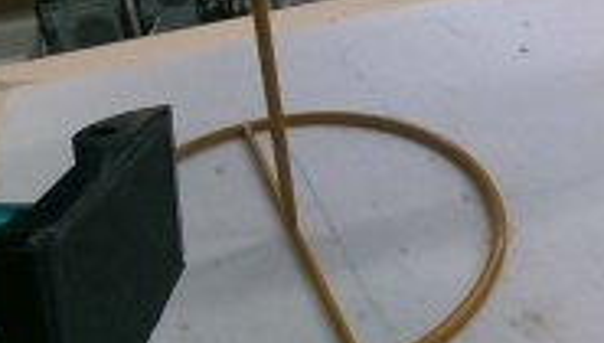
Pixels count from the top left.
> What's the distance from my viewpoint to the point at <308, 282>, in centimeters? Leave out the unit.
26
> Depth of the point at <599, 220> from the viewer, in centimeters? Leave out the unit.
26
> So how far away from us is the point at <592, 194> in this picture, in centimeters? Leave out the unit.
28
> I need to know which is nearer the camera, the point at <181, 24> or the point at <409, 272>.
point at <409, 272>
